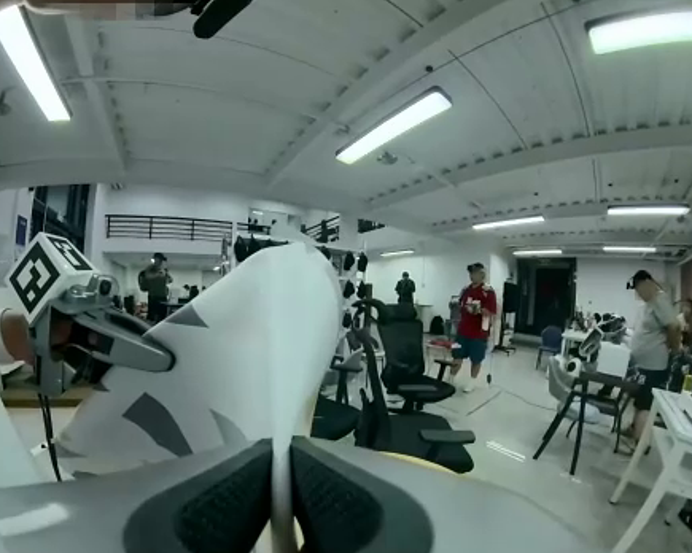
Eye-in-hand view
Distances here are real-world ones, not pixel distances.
A straight line from the spot at column 274, row 183 to the spot at column 336, row 248 would be 1.17 m long.
The spot at column 151, row 167 lies at a distance from the spot at column 438, row 129 of about 3.12 m.
Measured from the camera, the spot at column 438, row 129 is 2.23 m away.
Of the spot at column 404, row 172 and the spot at column 244, row 248, the camera is farther from the spot at column 404, row 172.
